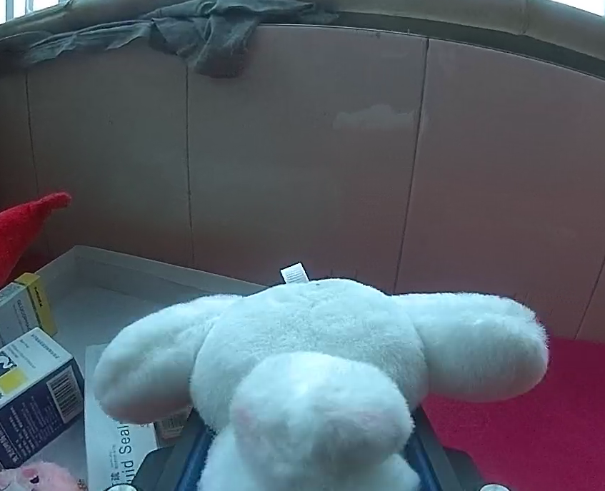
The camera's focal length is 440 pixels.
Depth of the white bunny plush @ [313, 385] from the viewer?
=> 0.073 meters
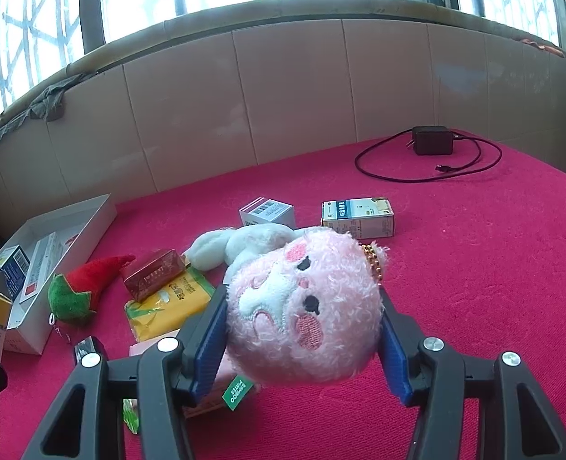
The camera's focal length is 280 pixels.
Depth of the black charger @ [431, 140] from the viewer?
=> 0.390 meters
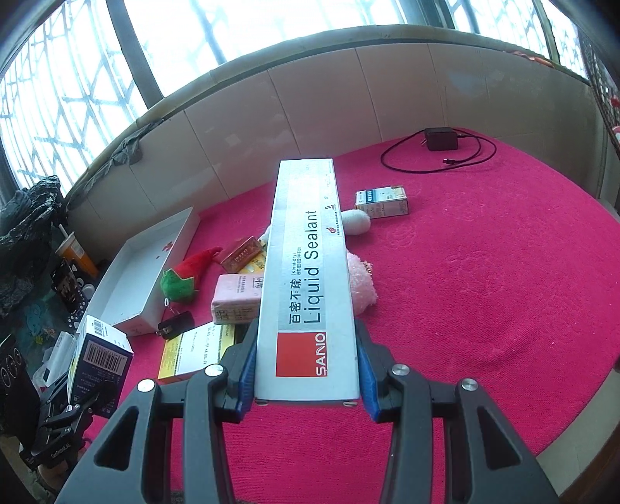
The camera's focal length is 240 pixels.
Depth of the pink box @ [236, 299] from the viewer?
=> 0.194 meters
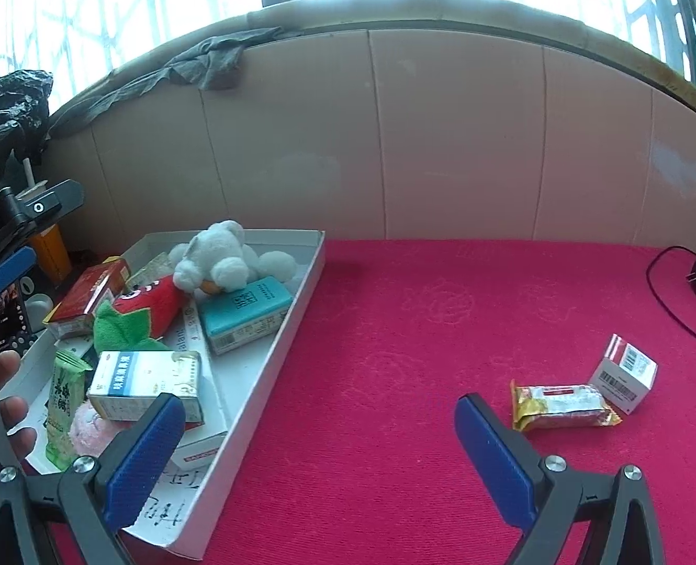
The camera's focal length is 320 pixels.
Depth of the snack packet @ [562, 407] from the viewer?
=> 0.156 meters
